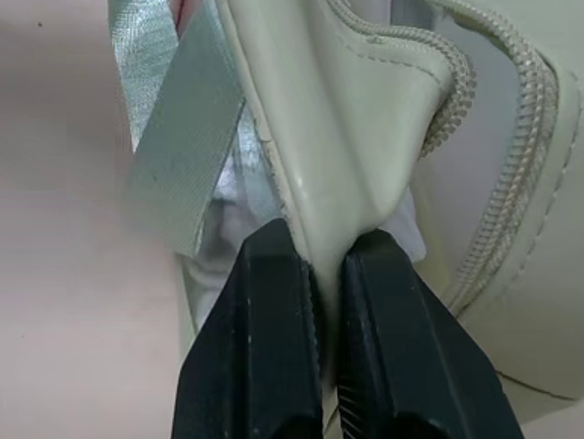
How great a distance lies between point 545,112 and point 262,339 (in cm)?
4.9

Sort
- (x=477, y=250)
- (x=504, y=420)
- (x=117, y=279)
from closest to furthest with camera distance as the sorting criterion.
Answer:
(x=504, y=420), (x=477, y=250), (x=117, y=279)

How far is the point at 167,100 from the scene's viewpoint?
125 millimetres

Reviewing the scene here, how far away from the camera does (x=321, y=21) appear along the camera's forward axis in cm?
9.4

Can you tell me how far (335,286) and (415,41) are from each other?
0.126 feet

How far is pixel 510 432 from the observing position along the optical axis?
6.4 cm

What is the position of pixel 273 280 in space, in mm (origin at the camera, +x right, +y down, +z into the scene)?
(-2, 7, 73)

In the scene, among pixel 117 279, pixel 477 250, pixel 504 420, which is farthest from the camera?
pixel 117 279

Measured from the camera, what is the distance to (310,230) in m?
0.078

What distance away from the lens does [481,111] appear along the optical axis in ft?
0.284

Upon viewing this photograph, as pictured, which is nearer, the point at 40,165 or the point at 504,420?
the point at 504,420

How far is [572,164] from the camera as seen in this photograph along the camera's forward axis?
3.42 inches

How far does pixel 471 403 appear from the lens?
6.5 centimetres

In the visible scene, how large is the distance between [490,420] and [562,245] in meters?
0.038

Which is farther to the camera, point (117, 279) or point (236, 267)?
point (117, 279)

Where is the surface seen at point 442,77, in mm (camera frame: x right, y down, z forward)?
(21, -20, 85)

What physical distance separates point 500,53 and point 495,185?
0.061ft

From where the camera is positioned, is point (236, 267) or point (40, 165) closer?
point (236, 267)

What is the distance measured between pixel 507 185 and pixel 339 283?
2.9 cm

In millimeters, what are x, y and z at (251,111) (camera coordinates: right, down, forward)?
(-6, -16, 86)

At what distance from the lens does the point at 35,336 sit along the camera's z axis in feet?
0.674

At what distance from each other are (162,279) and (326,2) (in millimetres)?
148

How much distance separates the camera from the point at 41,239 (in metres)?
0.223
